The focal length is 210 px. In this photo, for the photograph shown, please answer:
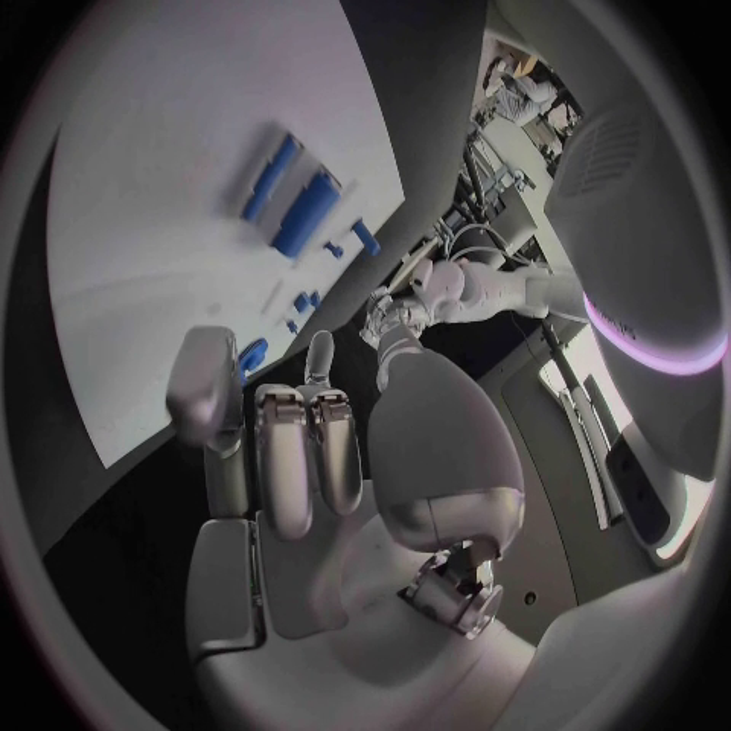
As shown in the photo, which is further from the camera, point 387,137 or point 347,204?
point 347,204

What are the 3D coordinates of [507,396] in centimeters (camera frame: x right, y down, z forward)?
(184.2, 31.6, 216.4)

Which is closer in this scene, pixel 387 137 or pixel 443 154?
pixel 387 137

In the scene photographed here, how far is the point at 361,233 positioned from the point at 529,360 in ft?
9.898

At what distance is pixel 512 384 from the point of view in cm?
222.7

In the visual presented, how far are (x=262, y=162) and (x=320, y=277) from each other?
0.697ft

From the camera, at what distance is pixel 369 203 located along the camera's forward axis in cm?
24.3

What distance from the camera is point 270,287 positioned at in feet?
0.729

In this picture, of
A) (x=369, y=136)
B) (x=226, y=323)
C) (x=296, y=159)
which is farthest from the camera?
(x=226, y=323)

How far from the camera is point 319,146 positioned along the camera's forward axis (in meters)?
0.120

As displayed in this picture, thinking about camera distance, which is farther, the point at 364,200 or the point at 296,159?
the point at 364,200

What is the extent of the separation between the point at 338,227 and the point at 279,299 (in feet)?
0.362

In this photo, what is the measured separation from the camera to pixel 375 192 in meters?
0.231

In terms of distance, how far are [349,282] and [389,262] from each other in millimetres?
210

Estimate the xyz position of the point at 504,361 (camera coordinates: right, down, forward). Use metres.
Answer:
(2.172, -0.042, 2.639)

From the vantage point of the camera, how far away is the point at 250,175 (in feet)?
0.330

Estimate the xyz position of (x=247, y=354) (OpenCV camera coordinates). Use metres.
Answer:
(-0.170, -0.013, 0.280)

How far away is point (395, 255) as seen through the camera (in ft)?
1.970

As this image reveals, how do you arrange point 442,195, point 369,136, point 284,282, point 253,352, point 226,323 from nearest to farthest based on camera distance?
point 369,136
point 226,323
point 284,282
point 253,352
point 442,195

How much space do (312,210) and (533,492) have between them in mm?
2140

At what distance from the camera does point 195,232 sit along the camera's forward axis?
98 mm

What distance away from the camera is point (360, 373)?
139.8 cm

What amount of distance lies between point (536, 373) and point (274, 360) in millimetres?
2811
